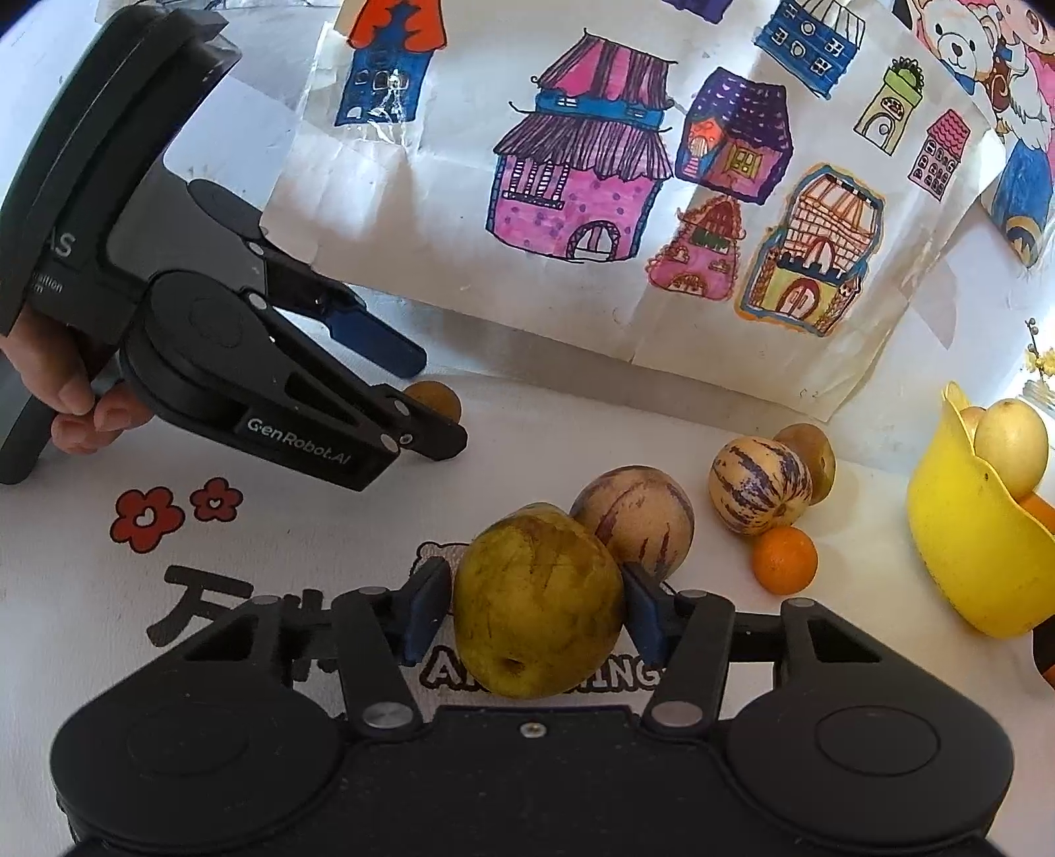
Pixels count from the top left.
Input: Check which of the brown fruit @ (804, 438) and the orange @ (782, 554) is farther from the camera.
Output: The brown fruit
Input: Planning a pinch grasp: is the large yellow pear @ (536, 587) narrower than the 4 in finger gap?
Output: Yes
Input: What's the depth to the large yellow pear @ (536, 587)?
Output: 4.4 in
